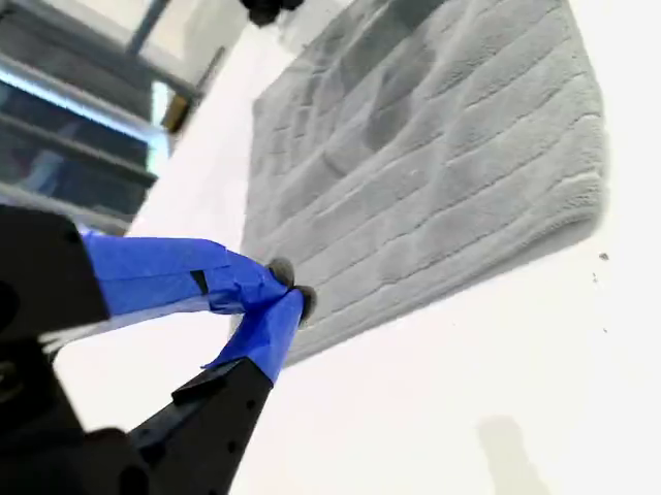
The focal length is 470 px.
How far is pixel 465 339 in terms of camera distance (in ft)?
0.683

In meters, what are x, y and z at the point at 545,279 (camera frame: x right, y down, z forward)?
(0.085, 0.013, 0.188)

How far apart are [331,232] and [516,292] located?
0.142 metres

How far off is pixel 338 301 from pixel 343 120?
5.59 inches

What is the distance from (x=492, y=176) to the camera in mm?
221

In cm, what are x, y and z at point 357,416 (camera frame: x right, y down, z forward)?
(1.2, 8.9, 24.5)

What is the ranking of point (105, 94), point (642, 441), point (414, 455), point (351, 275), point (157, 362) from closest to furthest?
point (642, 441) → point (414, 455) → point (351, 275) → point (157, 362) → point (105, 94)

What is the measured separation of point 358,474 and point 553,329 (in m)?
0.121

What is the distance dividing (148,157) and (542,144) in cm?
234.1

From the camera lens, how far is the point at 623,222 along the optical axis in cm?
17.1

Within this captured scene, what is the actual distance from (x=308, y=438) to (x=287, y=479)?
29 millimetres

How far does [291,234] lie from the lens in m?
0.351

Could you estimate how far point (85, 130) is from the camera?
2.096m

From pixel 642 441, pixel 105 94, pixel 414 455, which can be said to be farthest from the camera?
pixel 105 94

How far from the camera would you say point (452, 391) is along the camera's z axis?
0.206m

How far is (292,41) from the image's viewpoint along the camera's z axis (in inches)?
18.66

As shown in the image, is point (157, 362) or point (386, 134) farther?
point (157, 362)

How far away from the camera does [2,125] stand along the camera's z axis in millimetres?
1812

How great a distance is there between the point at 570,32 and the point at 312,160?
0.640 ft

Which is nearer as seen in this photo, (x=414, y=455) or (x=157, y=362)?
(x=414, y=455)

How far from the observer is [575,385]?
0.168 m

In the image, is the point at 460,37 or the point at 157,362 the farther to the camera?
the point at 157,362

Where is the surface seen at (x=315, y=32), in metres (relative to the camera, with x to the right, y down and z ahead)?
(-0.018, -0.201, 0.438)
